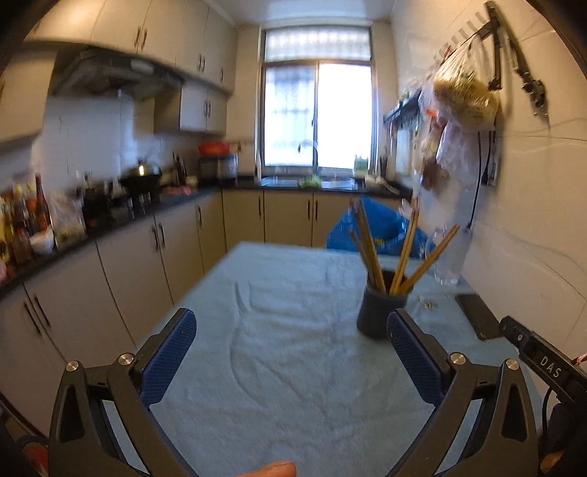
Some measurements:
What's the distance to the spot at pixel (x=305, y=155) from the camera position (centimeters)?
209.9 centimeters

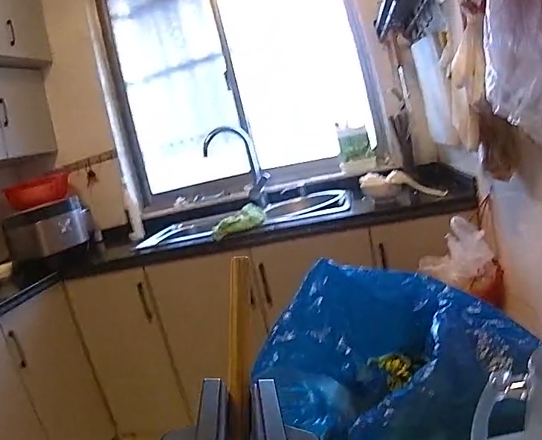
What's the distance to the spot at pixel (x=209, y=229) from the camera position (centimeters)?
156.7 centimeters

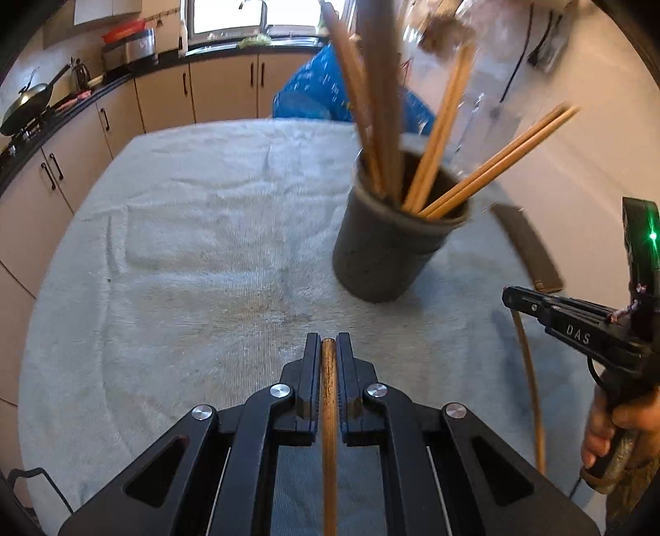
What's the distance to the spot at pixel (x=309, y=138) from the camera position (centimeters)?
35.4 centimeters

